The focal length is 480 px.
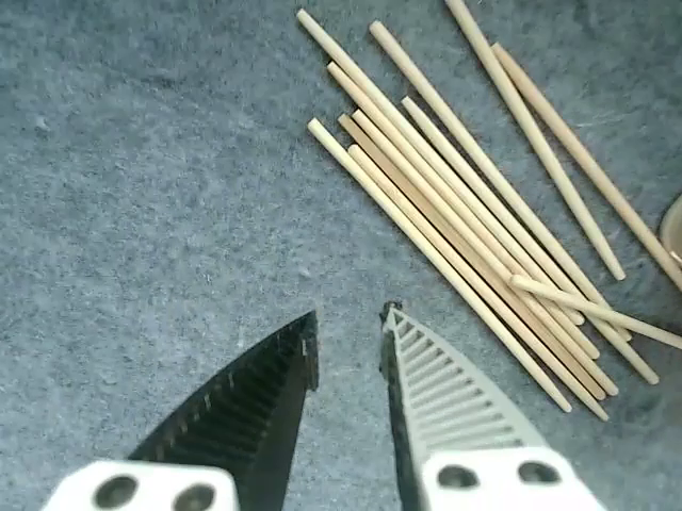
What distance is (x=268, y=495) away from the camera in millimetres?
90

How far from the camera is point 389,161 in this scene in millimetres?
212

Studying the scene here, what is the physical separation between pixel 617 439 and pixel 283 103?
23.9cm

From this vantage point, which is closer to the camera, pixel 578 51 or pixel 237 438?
pixel 237 438

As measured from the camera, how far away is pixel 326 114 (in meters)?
0.210

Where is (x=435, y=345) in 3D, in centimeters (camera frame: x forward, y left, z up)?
(11.5, -2.3, -2.1)

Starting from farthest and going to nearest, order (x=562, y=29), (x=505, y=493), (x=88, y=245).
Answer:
(x=88, y=245)
(x=562, y=29)
(x=505, y=493)

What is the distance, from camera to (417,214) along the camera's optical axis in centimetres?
21.7

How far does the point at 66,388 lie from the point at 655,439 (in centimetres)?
30.6

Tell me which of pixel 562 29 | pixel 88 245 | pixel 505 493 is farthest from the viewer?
pixel 88 245

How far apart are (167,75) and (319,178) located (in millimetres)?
77

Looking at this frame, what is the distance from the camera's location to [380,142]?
0.208 metres

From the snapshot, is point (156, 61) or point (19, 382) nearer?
point (156, 61)

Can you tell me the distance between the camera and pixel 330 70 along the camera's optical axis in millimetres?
203

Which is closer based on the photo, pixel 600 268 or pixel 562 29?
pixel 562 29

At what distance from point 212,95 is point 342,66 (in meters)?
0.057

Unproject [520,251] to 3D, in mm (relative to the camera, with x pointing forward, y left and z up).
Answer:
(221, -82, 2)

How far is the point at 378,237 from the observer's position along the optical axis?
224 millimetres

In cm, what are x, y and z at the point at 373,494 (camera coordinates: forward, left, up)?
(26.3, -1.8, -13.0)

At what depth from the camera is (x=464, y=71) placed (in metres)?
0.206

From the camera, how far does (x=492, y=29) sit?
20.2cm

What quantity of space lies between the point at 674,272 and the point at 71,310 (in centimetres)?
28.7

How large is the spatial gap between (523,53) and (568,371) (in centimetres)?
15.3
